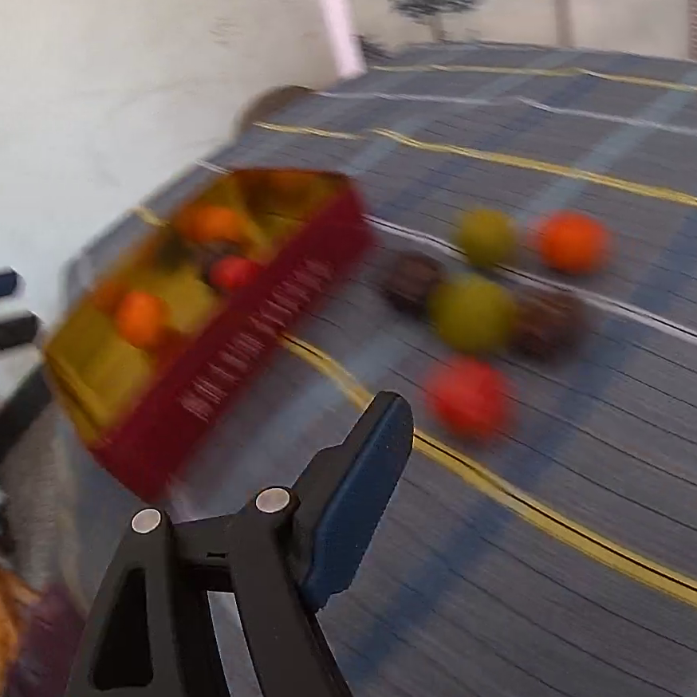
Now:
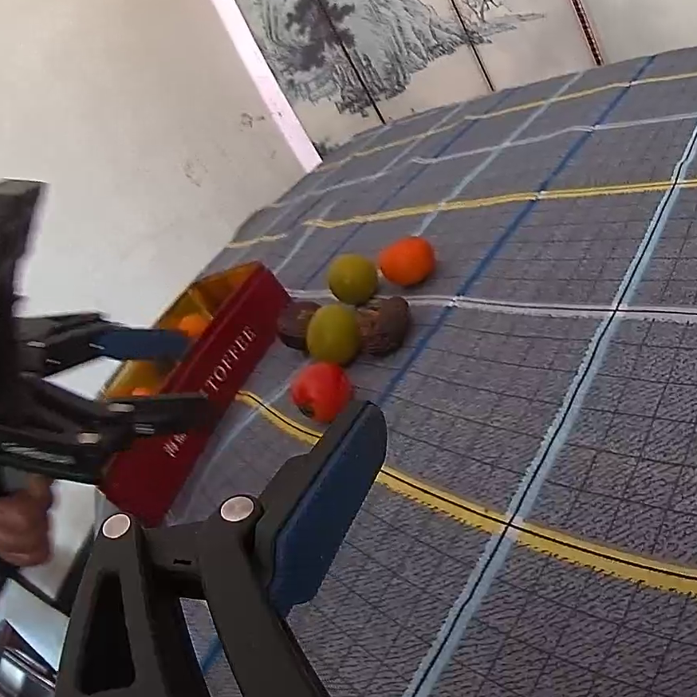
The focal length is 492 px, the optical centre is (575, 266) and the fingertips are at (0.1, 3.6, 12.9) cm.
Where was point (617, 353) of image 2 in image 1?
out of view
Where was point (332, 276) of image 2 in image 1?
[461, 230]
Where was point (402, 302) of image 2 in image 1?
[575, 298]
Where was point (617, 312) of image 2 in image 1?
out of view
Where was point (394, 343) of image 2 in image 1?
[551, 346]
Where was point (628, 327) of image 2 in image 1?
out of view
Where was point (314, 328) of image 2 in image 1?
[456, 305]
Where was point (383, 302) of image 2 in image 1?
[546, 290]
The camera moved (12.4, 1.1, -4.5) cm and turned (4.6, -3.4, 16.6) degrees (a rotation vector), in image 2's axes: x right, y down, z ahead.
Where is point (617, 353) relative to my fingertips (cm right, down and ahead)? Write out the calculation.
Match in image 1: out of view, so can't triangulate
Depth by eye ≈ 20.6 cm
Right of the camera = (x − centre x) × depth ÷ focal length = (617 − 575) × 20.6 ÷ 492 = 1.8 cm
Down from the camera = (y − centre y) × depth ÷ focal length = (353 − 266) × 20.6 ÷ 492 = 3.6 cm
Offset = (right, down, depth) − fingertips = (1.8, 3.6, 20.6) − (0.1, 3.6, 12.9) = (1.7, 0.0, 7.7) cm
Would the fingertips close on that exact spot? no
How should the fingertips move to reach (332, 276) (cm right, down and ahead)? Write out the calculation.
Match in image 1: (461, 230)
Lens distortion: too large to triangulate
Depth by eye ≈ 31.2 cm
Right of the camera ≈ -16.8 cm
Down from the camera ≈ 0.7 cm
Offset = (right, down, depth) − fingertips = (-16.8, 0.7, 31.2) − (0.1, 3.6, 12.9) = (-16.9, -2.9, 18.3) cm
Would the fingertips close on that exact spot? no
